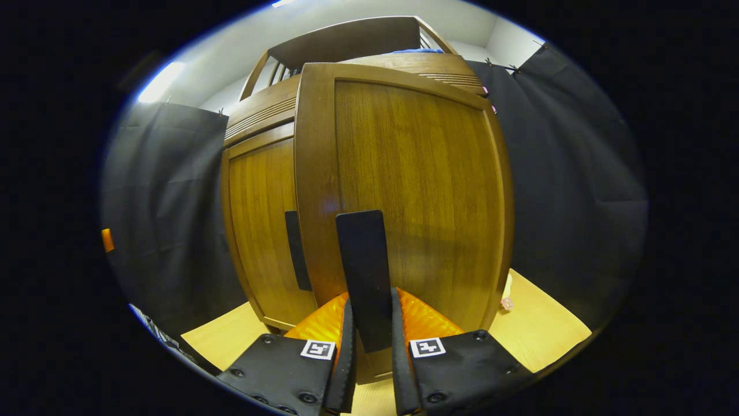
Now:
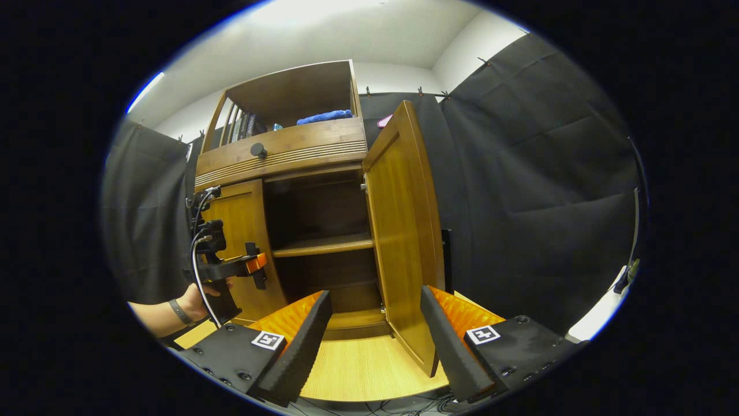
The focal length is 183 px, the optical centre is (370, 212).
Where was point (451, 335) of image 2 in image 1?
on the gripper
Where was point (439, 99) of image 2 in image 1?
[509, 72]
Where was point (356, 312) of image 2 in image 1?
hidden
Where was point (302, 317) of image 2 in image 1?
on the gripper
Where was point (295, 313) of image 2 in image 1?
on the gripper
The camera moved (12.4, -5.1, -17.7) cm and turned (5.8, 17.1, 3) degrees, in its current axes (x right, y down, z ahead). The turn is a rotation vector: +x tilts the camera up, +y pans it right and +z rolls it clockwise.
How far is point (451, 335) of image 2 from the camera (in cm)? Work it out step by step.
Match in image 1: it moves with the camera, so can't triangulate
Depth by eye ≈ 7.0 cm
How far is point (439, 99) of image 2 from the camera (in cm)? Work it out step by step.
Match in image 1: (509, 72)
Lens distortion: too large to triangulate
Depth by eye ≈ 106.8 cm
